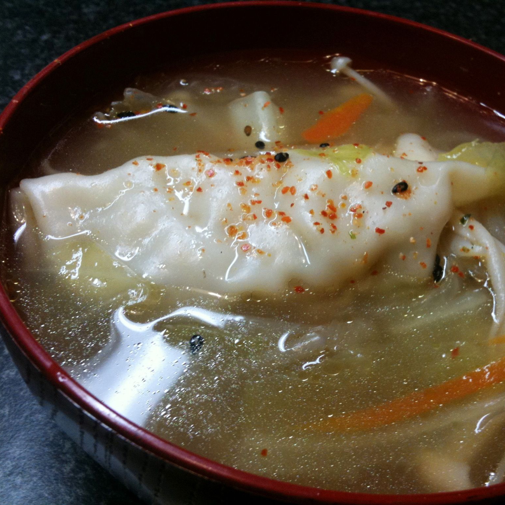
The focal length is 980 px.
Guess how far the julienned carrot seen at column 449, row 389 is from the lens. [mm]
156
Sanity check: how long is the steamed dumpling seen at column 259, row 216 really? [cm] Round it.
8
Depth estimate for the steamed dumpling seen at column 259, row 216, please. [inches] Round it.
7
